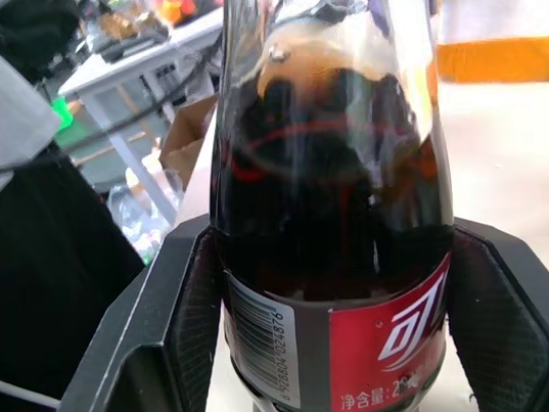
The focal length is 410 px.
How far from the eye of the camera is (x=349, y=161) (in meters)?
0.062

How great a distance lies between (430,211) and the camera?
68 mm

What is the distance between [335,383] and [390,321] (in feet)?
0.052

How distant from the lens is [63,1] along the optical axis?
0.246 meters

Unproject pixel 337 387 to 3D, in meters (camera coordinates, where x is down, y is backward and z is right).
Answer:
(0.033, -0.073, 0.011)

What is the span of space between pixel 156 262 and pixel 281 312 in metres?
0.024

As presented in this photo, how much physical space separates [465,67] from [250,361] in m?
0.317

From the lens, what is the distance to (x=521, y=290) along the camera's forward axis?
63 millimetres

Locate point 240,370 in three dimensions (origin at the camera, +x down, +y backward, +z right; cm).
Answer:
(3.6, -8.8, -0.7)

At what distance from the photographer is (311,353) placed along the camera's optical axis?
0.071m

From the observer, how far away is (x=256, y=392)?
85 mm

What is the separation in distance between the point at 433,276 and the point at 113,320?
5.3 cm

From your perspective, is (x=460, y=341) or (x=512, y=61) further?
(x=512, y=61)

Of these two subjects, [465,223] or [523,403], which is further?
[465,223]

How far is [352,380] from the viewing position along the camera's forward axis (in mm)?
72

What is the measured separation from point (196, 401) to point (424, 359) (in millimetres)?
43

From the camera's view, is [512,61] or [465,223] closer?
[465,223]

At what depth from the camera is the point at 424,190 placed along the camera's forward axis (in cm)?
6.7

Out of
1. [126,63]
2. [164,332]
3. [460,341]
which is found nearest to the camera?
[164,332]

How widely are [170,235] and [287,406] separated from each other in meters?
0.041

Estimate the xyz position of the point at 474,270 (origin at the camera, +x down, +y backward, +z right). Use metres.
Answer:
(0.012, -0.075, 0.037)

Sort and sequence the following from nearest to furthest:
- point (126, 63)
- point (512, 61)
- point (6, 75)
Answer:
point (512, 61), point (6, 75), point (126, 63)

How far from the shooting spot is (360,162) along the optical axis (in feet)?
0.204
